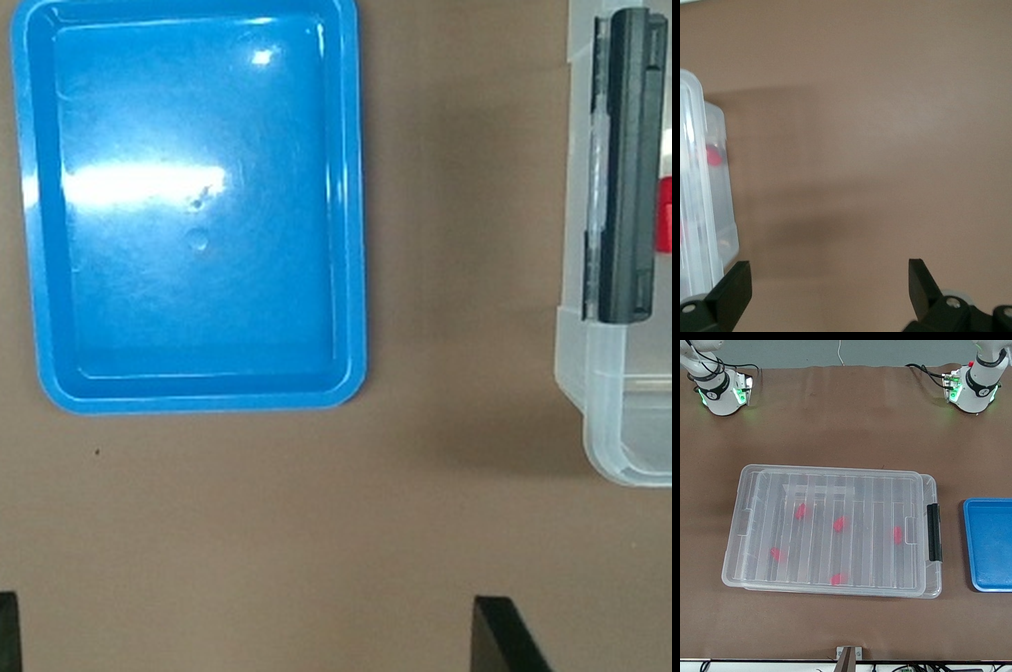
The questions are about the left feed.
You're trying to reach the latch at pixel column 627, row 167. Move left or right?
Right.

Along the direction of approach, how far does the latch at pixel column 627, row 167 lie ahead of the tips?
28.8 centimetres.

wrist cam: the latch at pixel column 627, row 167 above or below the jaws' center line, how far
Up 14.3 centimetres.

